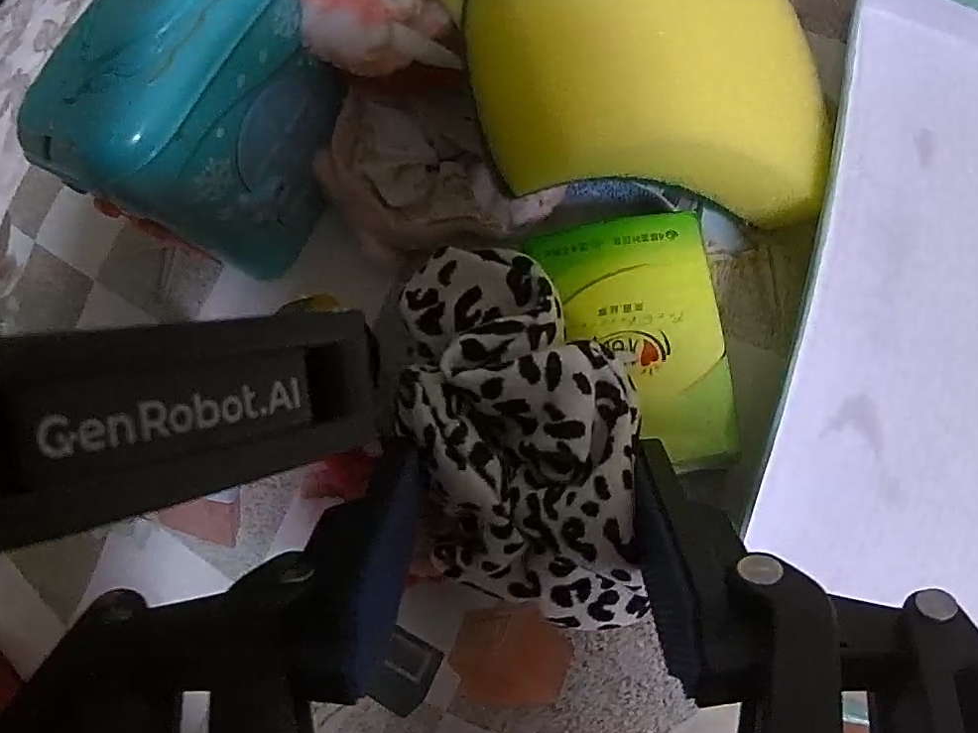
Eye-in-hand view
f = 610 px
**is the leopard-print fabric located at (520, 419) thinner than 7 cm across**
Yes.

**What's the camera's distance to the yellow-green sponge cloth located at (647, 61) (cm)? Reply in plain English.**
The yellow-green sponge cloth located at (647, 61) lies at roughly 11.9 cm from the camera.

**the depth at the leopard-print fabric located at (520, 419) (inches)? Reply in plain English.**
The z-distance from the camera to the leopard-print fabric located at (520, 419) is 4.5 in.

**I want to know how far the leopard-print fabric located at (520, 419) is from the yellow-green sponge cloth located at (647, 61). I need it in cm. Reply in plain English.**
Measured point to point, the leopard-print fabric located at (520, 419) and the yellow-green sponge cloth located at (647, 61) are 7.8 cm apart.

